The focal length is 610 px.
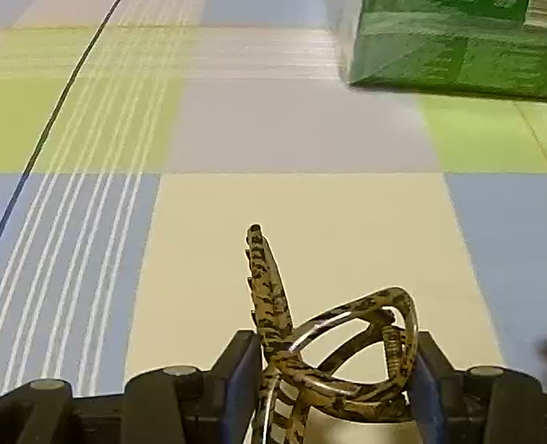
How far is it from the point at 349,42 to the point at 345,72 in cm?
2.1

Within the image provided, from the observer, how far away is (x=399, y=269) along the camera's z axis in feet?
0.86

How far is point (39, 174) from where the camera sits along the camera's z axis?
11.70 inches

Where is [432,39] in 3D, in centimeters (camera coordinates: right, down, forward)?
(9.4, -10.9, 34.1)

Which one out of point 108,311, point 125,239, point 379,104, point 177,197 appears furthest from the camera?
point 379,104

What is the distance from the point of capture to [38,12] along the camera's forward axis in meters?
0.44

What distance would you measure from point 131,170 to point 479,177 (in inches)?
7.26

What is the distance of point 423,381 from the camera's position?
121mm

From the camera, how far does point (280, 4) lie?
46.4 centimetres

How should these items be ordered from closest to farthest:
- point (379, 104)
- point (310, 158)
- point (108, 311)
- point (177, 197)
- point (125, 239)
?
point (108, 311) → point (125, 239) → point (177, 197) → point (310, 158) → point (379, 104)

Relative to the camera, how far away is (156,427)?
0.09 meters

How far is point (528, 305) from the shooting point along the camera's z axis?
249 mm

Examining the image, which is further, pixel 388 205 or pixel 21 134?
pixel 21 134

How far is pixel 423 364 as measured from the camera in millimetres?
124

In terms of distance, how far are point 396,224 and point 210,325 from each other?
0.10 metres

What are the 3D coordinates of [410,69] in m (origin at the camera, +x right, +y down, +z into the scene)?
(0.084, -0.094, 0.359)

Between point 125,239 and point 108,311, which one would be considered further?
point 125,239

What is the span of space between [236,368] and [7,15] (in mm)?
422

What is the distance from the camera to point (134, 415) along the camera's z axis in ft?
0.29

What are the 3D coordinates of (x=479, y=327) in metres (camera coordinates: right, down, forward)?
(0.085, 0.045, 0.239)

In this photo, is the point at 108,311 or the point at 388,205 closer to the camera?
the point at 108,311

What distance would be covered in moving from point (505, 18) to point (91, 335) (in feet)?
0.94

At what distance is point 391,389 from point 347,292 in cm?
11.3
